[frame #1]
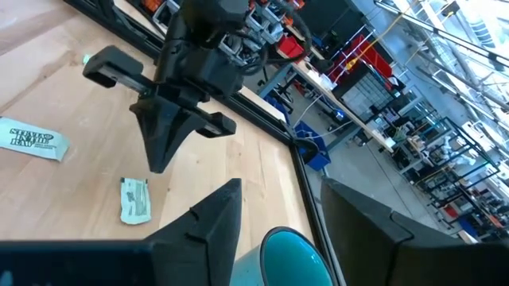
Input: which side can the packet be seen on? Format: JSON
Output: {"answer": "left"}
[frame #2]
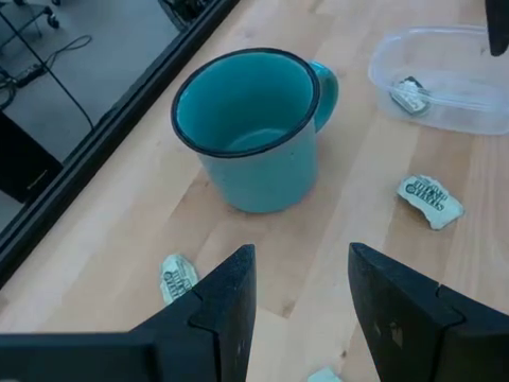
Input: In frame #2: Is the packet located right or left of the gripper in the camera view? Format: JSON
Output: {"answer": "right"}
